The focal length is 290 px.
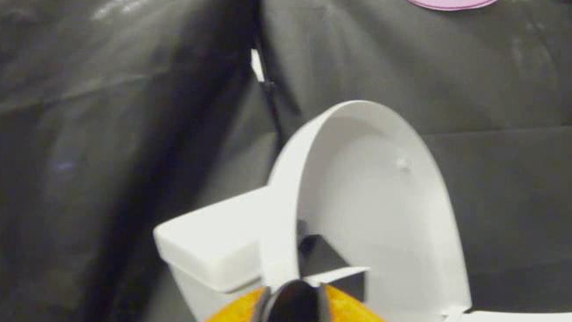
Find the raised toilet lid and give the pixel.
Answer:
(374, 202)

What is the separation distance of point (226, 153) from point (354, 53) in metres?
0.38

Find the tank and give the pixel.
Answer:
[211,247]

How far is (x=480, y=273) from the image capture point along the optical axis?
52.7cm

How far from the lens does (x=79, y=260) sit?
31.5 cm

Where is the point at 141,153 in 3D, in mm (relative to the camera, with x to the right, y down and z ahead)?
(-234, -18, 423)

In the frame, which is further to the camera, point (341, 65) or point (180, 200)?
point (341, 65)

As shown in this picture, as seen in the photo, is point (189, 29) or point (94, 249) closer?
point (94, 249)

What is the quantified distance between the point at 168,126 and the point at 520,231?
77.6 centimetres

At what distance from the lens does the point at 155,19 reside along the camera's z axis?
16.73 inches

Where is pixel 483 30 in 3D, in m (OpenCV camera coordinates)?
(0.410, -0.332, 0.438)

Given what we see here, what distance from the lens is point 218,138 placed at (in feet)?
1.87

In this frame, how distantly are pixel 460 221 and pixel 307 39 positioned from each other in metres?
0.60

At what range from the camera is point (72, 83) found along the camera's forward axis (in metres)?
0.35

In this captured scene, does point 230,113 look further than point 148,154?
Yes

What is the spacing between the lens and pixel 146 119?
16.95 inches

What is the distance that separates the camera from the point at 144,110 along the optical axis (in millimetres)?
426

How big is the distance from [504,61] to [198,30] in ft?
2.06

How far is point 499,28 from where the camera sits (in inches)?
16.37
